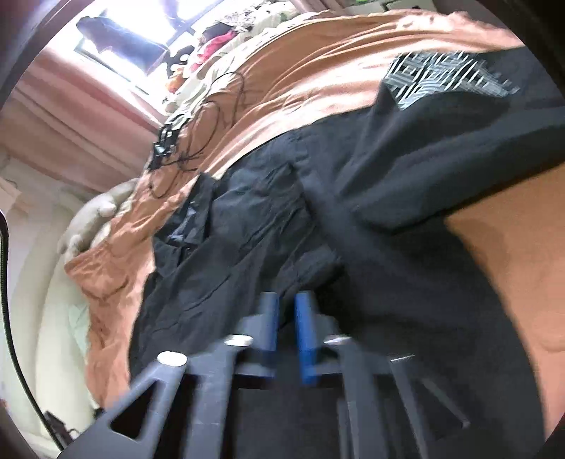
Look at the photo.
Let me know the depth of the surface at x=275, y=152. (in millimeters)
about 242 mm
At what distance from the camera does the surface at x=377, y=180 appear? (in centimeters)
about 12.5 cm
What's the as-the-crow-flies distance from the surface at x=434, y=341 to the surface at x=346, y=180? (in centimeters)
about 11.7 cm
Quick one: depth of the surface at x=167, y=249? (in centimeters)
about 33.1 cm
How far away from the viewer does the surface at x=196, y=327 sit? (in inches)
about 8.3 in
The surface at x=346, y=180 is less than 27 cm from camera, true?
yes
